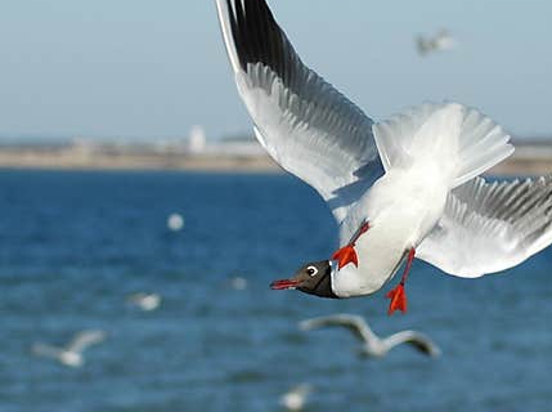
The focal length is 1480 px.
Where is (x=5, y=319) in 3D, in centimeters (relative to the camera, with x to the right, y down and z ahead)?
(-709, 298, 3959)

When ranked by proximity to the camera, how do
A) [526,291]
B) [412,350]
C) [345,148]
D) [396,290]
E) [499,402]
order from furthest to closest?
[526,291], [412,350], [499,402], [345,148], [396,290]

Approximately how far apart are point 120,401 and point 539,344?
38.2 feet

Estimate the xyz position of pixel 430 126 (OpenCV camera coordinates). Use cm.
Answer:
(65, -33, 619)

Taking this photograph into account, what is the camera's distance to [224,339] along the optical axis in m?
35.2

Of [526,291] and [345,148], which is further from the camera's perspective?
[526,291]

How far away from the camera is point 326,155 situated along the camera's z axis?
693cm

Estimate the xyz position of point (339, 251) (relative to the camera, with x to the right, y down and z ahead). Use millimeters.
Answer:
(234, 169, 5497)

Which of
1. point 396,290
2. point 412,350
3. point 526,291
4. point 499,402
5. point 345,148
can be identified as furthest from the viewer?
point 526,291

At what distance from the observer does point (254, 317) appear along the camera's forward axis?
39.2 m

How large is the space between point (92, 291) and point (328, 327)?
12905 millimetres

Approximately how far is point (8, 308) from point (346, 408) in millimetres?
18585

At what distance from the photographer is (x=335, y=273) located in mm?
5473

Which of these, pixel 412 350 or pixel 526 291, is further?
pixel 526 291

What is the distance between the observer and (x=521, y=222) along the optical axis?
694 cm

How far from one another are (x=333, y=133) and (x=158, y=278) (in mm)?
45311

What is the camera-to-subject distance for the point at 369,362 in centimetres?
3085

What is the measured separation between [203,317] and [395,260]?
34.2 m

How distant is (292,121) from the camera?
704 centimetres

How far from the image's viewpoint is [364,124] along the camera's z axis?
6.90 m

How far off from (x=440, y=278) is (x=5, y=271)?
1610 centimetres

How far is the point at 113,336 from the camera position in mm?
35969

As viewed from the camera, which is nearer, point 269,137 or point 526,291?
point 269,137
